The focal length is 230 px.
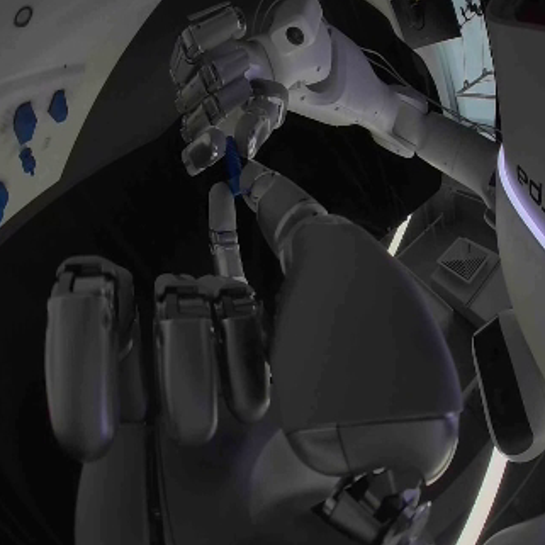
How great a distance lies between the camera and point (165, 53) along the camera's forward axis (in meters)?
0.25

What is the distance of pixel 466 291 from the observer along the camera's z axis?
76.70 inches

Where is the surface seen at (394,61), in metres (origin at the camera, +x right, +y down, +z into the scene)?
(0.711, -0.957, 0.976)

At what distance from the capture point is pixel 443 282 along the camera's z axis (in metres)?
2.10

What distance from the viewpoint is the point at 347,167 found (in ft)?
3.87

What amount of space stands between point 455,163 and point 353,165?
92.4cm

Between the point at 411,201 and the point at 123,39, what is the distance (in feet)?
5.34

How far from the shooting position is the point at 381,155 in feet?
3.94

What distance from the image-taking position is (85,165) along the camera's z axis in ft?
1.07

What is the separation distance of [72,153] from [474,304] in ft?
9.56

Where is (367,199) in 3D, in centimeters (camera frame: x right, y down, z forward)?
(57.2, -34.4, 127.0)

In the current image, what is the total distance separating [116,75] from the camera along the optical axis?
0.21 meters

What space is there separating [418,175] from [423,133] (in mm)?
1197

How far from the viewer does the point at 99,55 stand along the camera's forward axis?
0.14 meters

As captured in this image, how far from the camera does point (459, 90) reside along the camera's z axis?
1961mm

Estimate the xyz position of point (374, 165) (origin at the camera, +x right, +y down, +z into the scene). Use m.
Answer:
(0.607, -0.500, 1.213)

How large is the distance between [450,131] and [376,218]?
1.05 meters

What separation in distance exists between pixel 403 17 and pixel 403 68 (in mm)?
421
